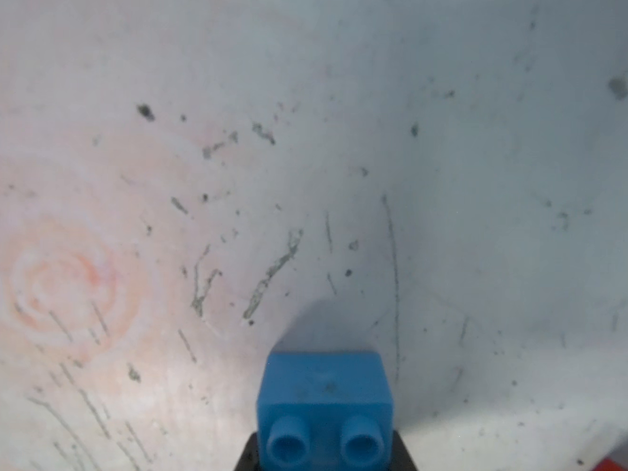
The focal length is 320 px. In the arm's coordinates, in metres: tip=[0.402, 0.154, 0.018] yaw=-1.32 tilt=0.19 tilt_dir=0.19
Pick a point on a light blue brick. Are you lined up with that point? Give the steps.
Light blue brick: pixel (326, 407)
Going straight down, the gripper lands at: (319, 444)
Error right in the image: about 0.001 m
Error up in the image: about 0.025 m
Image right, in the arm's axes = (cos(yaw), sin(yaw)) = (cos(-1.32), sin(-1.32)) = (0.248, -0.969)
Image up, in the arm's axes = (-sin(yaw), cos(yaw)) = (0.969, 0.248)
Move = error right * image right + error up * image up = 0.001 * (0.248, -0.969) + 0.025 * (0.969, 0.248) = (0.024, 0.005) m
Target = tip + move = (0.402, 0.154) + (0.024, 0.005) = (0.426, 0.159) m
Distance to move = sqrt(0.024^2 + 0.005^2) = 0.025 m
Lined up (within 0.02 m)? 0.025 >= 0.02, so no
